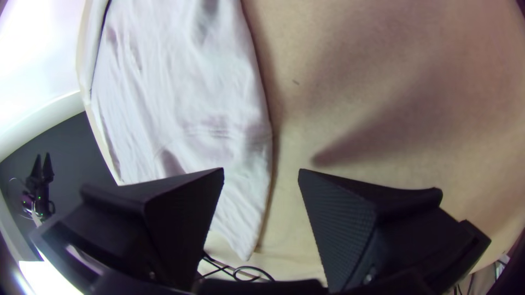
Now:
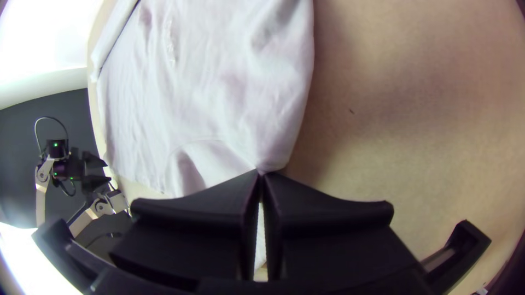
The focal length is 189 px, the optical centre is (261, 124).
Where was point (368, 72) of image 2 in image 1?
[303, 35]
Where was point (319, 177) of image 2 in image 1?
[282, 159]
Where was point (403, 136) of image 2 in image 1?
[365, 99]
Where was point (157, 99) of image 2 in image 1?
[136, 109]
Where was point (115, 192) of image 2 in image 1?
hidden
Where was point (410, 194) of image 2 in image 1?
[392, 166]
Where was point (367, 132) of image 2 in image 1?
[318, 102]
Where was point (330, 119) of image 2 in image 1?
[274, 96]
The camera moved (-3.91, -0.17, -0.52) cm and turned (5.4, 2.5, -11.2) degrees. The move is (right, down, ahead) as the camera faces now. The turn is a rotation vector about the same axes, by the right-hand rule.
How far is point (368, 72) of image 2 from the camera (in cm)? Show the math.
Match in image 1: (303, 35)
Lens distortion: too large to triangulate
Depth ≈ 9.7 cm
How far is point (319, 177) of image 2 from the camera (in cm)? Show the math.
Match in image 1: (282, 159)
Lens distortion: small
With the camera's turn undone = (282, 159) rotated by (-5.4, -2.5, 11.2) degrees = (265, 180)
Disparity in x = 265 - 319 = -54 px
Pixels from centre = 265 - 261 = 4 px
Depth = (focal length × move right - pixels from centre × move ahead) / disparity = (189 × (-3.91) - 4 × (-0.52)) / (-54) = (-738.99 - (-2.08)) / (-54) = -736.91 / (-54) = 13.6 cm
